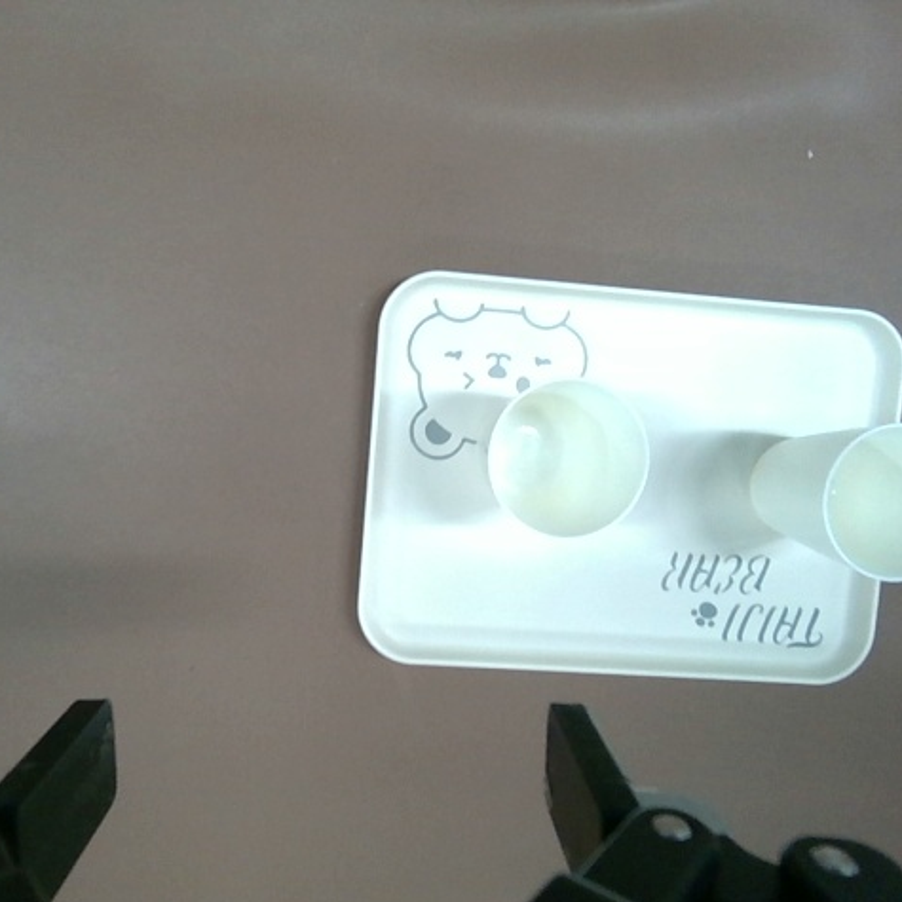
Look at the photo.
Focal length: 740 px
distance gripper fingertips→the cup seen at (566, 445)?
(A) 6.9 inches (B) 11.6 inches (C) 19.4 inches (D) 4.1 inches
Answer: (B) 11.6 inches
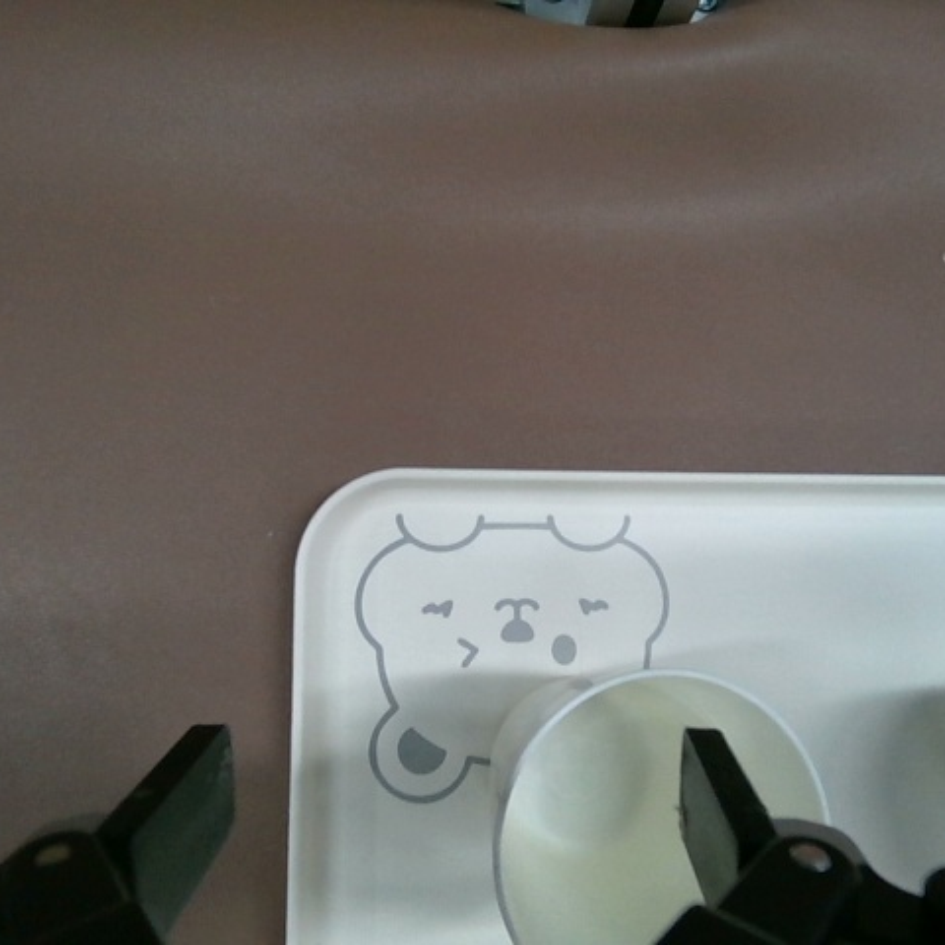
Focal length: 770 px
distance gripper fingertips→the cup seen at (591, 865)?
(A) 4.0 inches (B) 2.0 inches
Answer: (A) 4.0 inches
